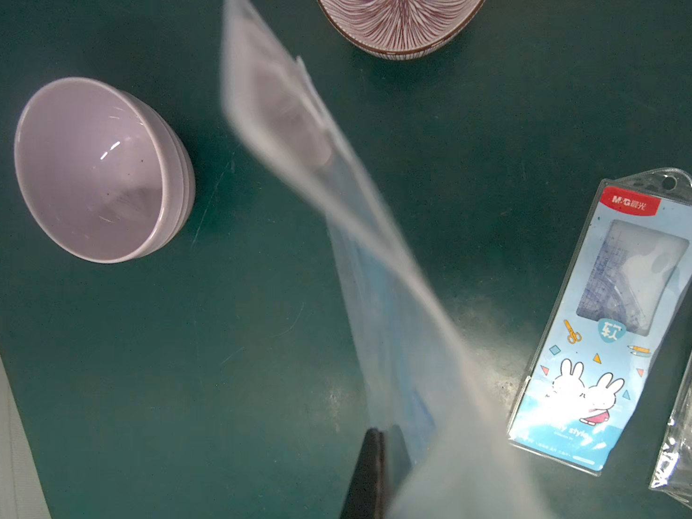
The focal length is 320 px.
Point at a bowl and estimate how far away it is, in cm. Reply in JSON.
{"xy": [105, 174], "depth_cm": 25.9}
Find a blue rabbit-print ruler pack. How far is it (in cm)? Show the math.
Location: (649, 229)
Edge pixels: (543, 455), (676, 169)
Size in the image = sqrt((676 - 543)^2 + (455 - 169)^2) = 315 px
Real size ≈ 23.7 cm
Distance = focal length * real size / size in the image = 320 * 23.7 / 315 = 24.1 cm
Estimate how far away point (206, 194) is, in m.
0.275
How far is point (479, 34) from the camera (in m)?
0.227
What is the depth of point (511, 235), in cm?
25.1
